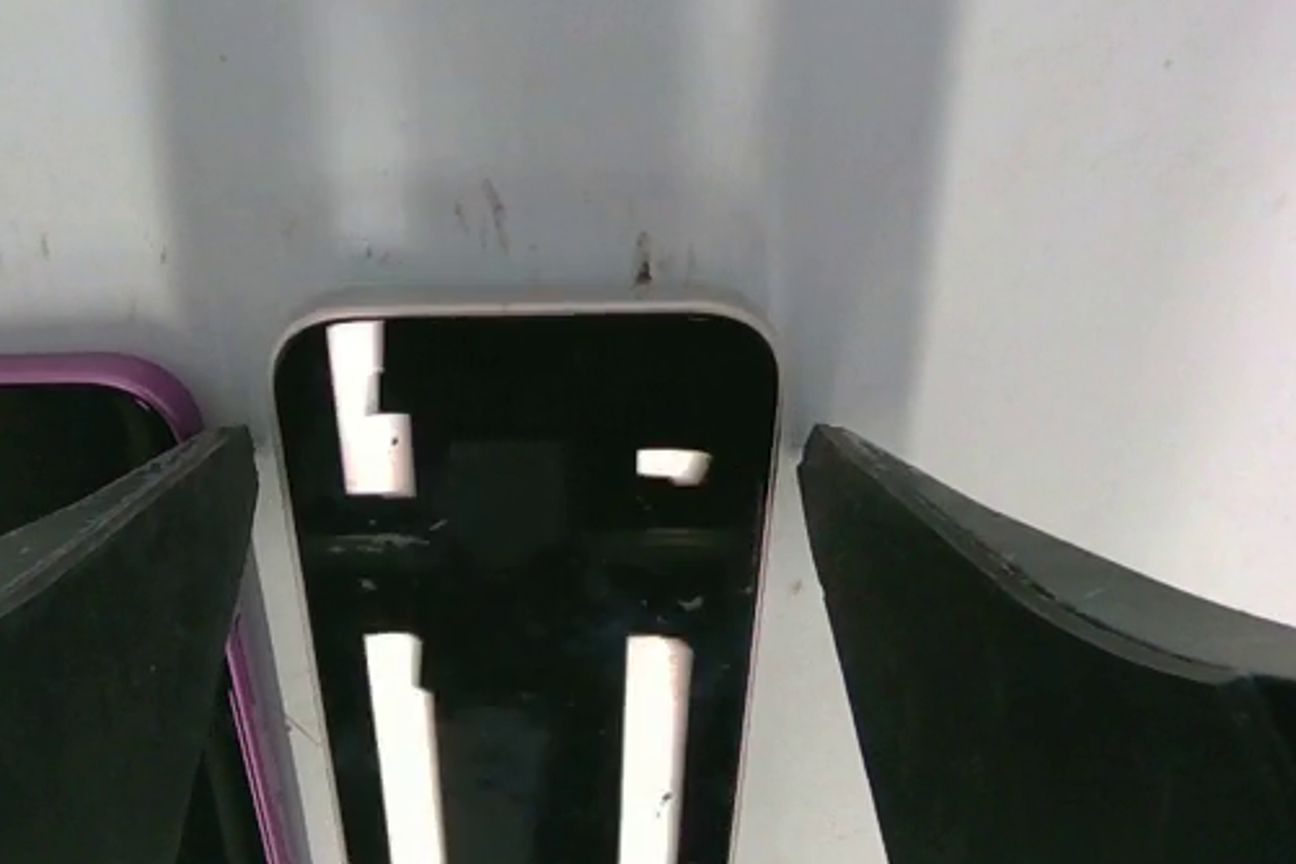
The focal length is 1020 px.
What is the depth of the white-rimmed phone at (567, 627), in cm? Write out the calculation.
Actual size: about 6.9 cm
Edge pixels: (311, 627), (754, 627)
Apparent size = 754 - 311 = 443 px
Distance from the camera = focal length * actual size / apparent size = 1020 * 6.9 / 443 = 15.9 cm
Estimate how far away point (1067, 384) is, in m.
0.15
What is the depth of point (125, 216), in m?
0.14
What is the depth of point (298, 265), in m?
0.14
